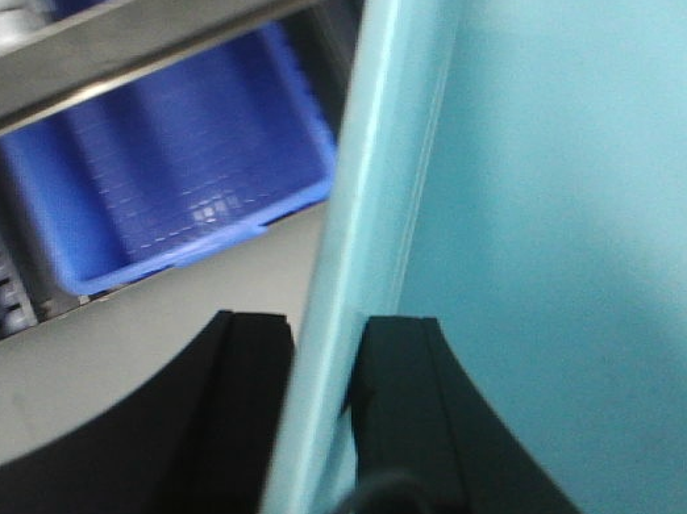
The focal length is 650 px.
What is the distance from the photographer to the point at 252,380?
0.318 feet

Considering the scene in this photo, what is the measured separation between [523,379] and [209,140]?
0.75 metres

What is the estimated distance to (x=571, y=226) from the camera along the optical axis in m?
0.17

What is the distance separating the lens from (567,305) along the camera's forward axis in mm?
169

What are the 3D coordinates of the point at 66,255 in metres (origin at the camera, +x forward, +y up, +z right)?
(0.735, 0.002, -0.317)

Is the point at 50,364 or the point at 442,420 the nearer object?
the point at 442,420

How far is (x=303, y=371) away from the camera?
93 millimetres

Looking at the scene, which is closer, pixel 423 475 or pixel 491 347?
pixel 423 475

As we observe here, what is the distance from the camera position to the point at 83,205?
32.26 inches

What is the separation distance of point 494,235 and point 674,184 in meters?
0.05

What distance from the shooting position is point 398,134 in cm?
12.0

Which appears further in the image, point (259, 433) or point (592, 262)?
point (592, 262)

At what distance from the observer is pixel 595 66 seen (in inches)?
6.76

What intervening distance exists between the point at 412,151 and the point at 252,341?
58mm

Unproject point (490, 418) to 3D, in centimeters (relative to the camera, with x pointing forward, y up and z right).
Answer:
(8.7, -2.1, 1.9)

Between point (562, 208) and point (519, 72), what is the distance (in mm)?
38

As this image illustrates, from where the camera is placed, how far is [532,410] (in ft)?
0.56

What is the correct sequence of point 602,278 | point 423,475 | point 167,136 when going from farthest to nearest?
point 167,136, point 602,278, point 423,475

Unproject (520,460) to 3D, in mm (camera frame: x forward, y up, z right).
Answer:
(79, -24, 21)

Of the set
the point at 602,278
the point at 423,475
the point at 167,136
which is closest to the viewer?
the point at 423,475

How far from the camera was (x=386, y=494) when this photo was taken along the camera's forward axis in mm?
75

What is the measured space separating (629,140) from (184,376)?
0.433 feet

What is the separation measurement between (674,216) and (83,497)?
155mm
